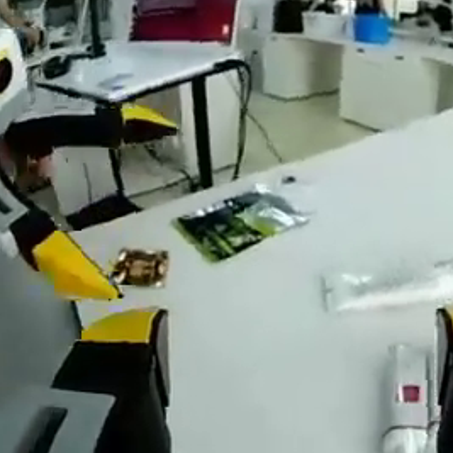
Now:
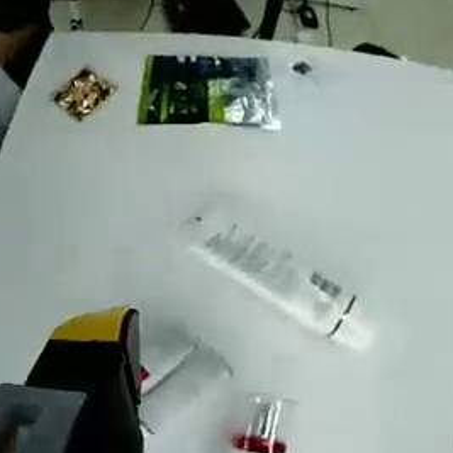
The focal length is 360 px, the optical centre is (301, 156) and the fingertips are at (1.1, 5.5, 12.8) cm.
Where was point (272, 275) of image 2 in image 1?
[415, 277]
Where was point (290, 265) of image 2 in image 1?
[416, 269]
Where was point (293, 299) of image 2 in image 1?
[439, 282]
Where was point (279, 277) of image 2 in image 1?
[419, 280]
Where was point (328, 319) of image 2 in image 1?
out of view
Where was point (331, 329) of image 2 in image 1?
out of view
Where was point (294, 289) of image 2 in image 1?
[433, 278]
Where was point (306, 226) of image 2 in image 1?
[396, 247]
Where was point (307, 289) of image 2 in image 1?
[438, 272]
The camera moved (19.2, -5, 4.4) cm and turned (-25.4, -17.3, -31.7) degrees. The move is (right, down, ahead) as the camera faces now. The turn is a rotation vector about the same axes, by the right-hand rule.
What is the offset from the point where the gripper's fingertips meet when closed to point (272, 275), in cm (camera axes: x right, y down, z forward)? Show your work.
Same point in image 1: (415, 277)
Lens distortion: large, but it mostly cancels out here
With the camera's turn undone = (415, 277) rotated by (25.4, 17.3, 31.7) degrees = (486, 198)
Disparity in x = 486 - 272 = 214 px
Pixels from centre = 486 - 301 = 185 px
Depth = (focal length × move right - pixels from centre × move ahead) / disparity = (360 × 19.2 - 185 × 4.4) / 214 = (6912 - 814) / 214 = 6098 / 214 = 28.5 cm
Right of the camera ≈ -2.4 cm
Down from the camera ≈ 9.9 cm
From the fingertips = (right, down, depth) - fingertips = (-2.4, 9.9, 28.5) - (1.1, 5.5, 12.8) = (-3.5, 4.4, 15.7) cm
Between the fingers? no
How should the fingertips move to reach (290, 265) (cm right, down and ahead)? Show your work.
Same point in image 1: (416, 269)
Lens distortion: large, but it mostly cancels out here
With the camera's turn undone = (416, 269) rotated by (25.4, 17.3, 31.7) degrees = (492, 192)
Disparity in x = 492 - 290 = 202 px
Pixels from centre = 492 - 301 = 191 px
Depth = (focal length × move right - pixels from centre × move ahead) / disparity = (360 × 19.2 - 191 × 4.4) / 202 = (6912 - 840.4) / 202 = 6071.6 / 202 = 30.1 cm
Right of the camera ≈ -0.9 cm
Down from the camera ≈ 9.4 cm
From the fingertips = (right, down, depth) - fingertips = (-0.9, 9.4, 30.1) - (1.1, 5.5, 12.8) = (-2.0, 3.9, 17.3) cm
Between the fingers? no
